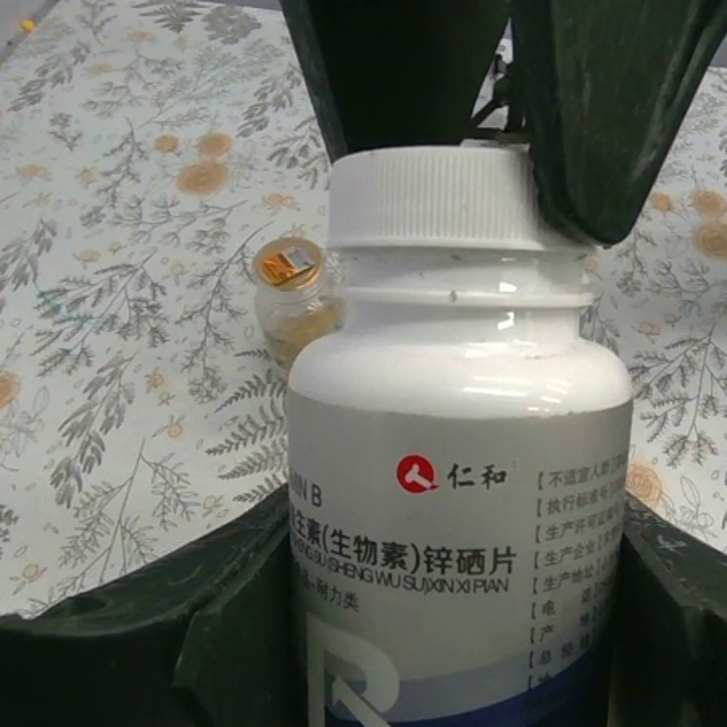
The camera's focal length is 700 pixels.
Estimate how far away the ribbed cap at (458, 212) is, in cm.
8.3
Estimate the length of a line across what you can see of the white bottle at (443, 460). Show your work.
Actual span ≈ 4.6 cm
Edges: (289, 460), (624, 460)
Span in pixels = 624 − 289 = 335 px
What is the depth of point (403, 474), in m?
0.08
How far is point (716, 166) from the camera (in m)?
0.57
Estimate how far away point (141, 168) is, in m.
0.55
